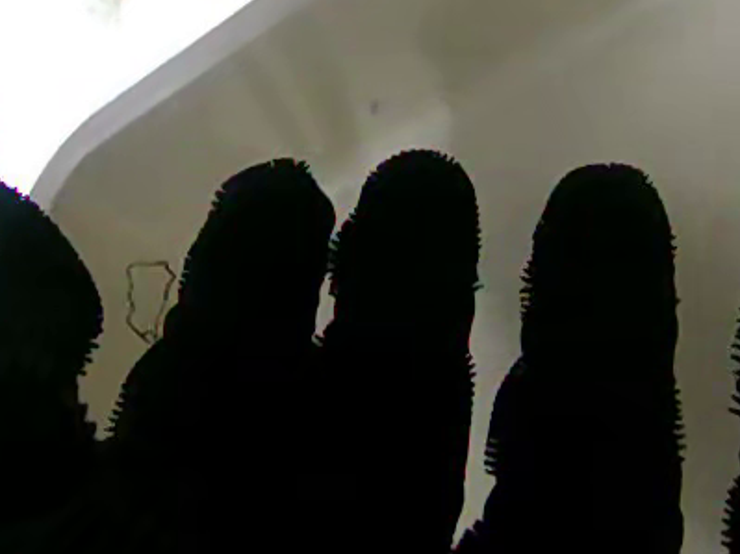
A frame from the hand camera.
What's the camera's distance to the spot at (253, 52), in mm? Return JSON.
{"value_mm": 218}
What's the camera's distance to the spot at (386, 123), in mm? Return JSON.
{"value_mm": 234}
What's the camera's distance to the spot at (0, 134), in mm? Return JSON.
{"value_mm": 669}
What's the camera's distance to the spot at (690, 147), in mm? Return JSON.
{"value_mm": 191}
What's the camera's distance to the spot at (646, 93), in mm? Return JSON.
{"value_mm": 199}
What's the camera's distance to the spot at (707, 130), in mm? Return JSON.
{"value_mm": 190}
